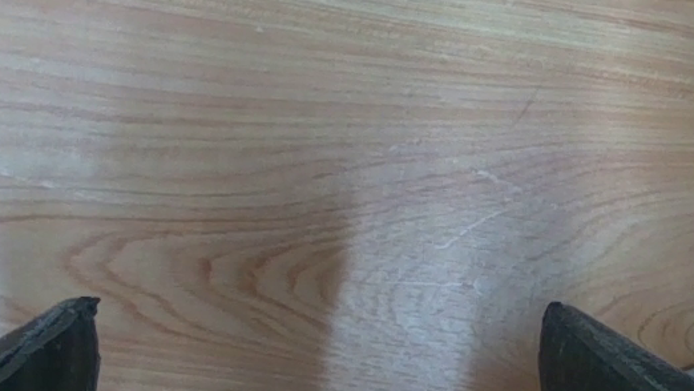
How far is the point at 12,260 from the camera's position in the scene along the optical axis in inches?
7.51

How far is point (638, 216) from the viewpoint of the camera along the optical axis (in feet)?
0.737

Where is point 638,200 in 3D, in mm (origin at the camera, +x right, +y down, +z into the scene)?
(75, 1, 224)

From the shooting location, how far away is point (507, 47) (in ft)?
0.703

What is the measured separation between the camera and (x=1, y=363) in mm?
106

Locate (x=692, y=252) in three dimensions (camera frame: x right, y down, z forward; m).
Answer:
(0.090, 0.015, 0.228)

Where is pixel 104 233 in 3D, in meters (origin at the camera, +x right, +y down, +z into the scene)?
(-0.055, 0.009, 0.195)

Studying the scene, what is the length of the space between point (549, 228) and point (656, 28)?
0.190 ft

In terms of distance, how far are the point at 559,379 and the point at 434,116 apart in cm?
8.9

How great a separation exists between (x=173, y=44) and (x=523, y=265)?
10.1 cm

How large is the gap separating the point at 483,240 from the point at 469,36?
5.0 cm

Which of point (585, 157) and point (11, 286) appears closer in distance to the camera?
point (11, 286)

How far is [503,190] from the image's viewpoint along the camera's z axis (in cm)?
21.6

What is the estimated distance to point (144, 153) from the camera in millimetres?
196

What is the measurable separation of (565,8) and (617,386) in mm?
128

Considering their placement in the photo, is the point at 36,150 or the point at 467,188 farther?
the point at 467,188

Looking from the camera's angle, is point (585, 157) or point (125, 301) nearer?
point (125, 301)

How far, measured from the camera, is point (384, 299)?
210mm

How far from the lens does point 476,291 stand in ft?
0.707

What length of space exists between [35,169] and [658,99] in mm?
154

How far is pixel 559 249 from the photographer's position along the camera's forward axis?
0.220 m
